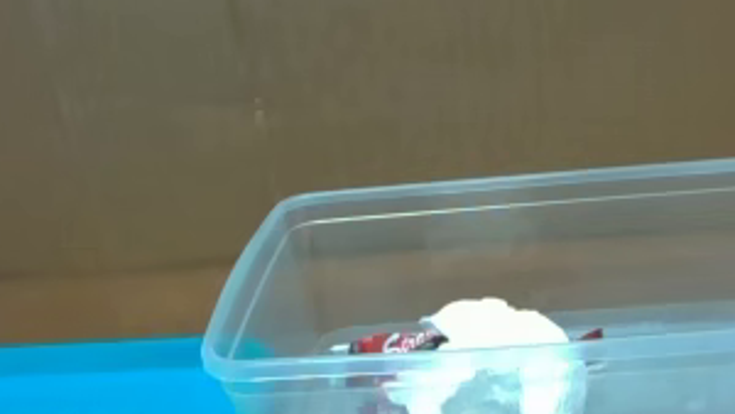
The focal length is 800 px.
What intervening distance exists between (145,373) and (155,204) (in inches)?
7.14

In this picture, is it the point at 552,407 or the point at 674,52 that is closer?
the point at 552,407

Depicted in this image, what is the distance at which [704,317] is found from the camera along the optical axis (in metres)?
0.458

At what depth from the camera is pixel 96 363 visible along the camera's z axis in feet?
1.684

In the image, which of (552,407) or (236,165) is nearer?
(552,407)

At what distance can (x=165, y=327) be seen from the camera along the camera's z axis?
22.42 inches

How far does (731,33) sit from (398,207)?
280 millimetres

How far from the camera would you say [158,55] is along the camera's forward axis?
1.979 feet

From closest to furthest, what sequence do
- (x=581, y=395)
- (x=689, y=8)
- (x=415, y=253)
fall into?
(x=581, y=395) < (x=415, y=253) < (x=689, y=8)

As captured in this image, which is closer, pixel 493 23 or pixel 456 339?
pixel 456 339

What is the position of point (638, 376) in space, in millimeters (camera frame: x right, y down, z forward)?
(99, 62, 280)

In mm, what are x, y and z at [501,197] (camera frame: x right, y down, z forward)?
(77, -5, 452)

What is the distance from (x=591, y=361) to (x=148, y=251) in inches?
18.32

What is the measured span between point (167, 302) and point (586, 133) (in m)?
0.337

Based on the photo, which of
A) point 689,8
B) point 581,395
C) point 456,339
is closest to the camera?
point 581,395

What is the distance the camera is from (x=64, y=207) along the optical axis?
0.658 meters

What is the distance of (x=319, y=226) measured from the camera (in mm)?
460

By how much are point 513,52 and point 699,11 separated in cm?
13.0

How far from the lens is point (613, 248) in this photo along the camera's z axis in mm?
459

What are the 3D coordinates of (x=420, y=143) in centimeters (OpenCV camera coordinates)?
(4.1, -4.7, 60.4)

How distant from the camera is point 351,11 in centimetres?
57.4

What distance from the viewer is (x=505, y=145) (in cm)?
59.7

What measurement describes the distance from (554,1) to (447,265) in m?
0.213
